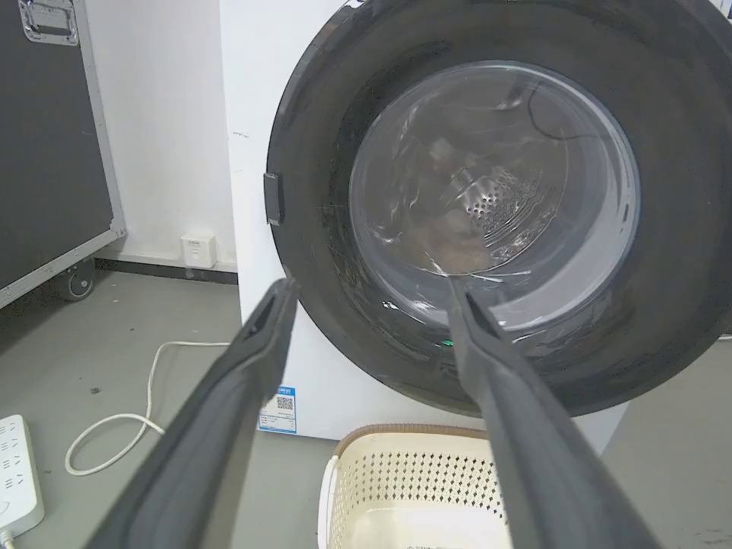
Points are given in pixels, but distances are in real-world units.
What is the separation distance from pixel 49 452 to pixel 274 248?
0.581 meters

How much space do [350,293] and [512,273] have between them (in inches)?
9.08

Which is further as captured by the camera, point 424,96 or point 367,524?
point 367,524

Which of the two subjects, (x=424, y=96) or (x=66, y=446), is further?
(x=66, y=446)

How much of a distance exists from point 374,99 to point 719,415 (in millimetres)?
1013

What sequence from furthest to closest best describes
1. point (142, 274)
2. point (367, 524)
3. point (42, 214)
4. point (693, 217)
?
point (142, 274) → point (42, 214) → point (367, 524) → point (693, 217)

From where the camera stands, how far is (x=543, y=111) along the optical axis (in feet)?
1.358

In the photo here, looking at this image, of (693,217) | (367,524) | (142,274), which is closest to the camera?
(693,217)

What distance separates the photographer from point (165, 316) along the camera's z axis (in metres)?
1.041

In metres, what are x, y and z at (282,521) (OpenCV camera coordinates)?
(-0.127, 0.377, 0.572)

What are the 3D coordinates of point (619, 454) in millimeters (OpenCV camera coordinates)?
(492, 350, 703)

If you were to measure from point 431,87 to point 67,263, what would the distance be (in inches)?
40.78

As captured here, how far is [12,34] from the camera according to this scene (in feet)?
2.374

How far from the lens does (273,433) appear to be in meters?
0.704

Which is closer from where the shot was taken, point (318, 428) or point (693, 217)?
point (693, 217)

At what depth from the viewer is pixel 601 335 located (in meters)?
0.447

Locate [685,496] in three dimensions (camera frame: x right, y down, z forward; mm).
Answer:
(566, 395, 624)

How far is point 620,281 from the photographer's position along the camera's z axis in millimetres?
429

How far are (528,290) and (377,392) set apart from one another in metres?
0.283

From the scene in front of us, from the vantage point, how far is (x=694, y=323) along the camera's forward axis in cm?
38.1

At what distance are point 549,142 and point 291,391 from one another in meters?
0.527

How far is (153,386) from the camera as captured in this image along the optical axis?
0.802 metres

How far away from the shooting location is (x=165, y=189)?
1.106 meters
